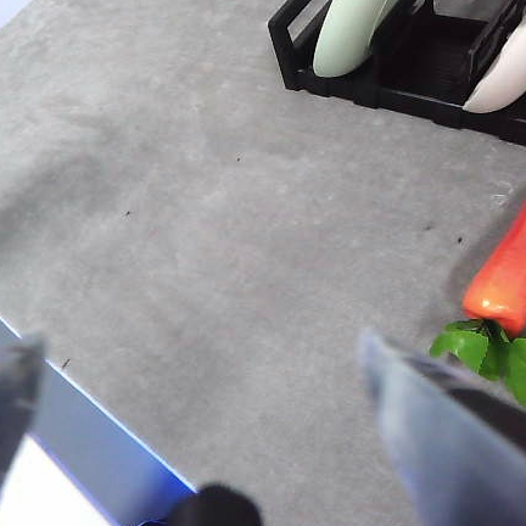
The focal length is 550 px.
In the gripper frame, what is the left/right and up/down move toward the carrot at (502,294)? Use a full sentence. The in-plane displacement from the gripper axis to the carrot at (502,294) amounts to 18.2 cm right and 8.2 cm down.
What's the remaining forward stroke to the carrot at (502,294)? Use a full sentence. In the gripper's forward direction, the gap from the tips to the carrot at (502,294) measures 18.8 cm.
